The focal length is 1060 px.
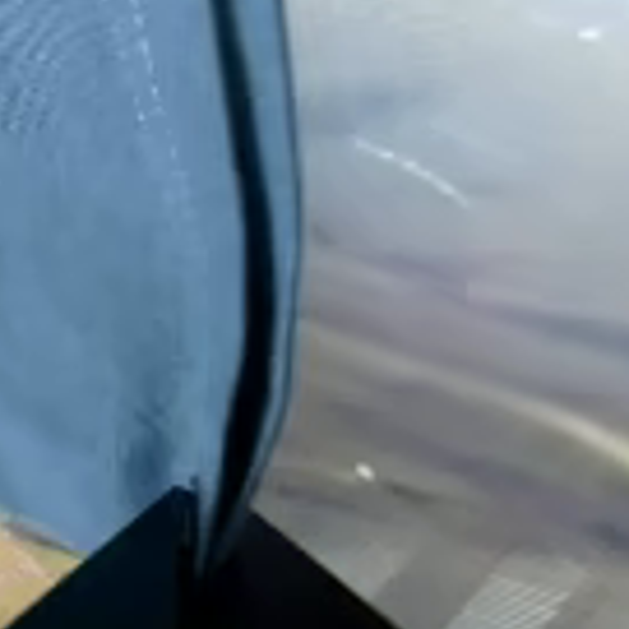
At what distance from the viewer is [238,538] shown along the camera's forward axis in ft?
0.46

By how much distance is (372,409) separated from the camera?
157 mm

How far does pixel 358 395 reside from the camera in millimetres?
158

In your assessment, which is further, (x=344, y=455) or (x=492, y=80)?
(x=344, y=455)

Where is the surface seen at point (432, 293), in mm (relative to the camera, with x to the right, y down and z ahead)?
(15, -3, 141)

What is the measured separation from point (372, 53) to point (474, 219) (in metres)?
0.02

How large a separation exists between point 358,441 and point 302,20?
0.06m

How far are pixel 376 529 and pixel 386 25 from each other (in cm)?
8.1

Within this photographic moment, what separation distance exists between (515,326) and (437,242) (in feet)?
0.05

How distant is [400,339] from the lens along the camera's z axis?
148 millimetres

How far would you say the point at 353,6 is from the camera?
0.13 m

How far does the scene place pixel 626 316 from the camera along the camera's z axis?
126 millimetres

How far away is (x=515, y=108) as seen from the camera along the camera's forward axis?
0.12m

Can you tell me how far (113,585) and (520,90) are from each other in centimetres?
7.2

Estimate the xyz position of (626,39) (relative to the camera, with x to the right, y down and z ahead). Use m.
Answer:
(0.030, -0.027, 0.110)

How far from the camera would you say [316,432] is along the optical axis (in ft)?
0.55

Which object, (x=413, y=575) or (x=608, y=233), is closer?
(x=608, y=233)

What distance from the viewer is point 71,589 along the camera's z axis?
121mm

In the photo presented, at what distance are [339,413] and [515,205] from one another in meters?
0.05

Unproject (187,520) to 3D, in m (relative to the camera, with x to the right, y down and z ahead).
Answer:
(-0.018, 0.029, 0.146)
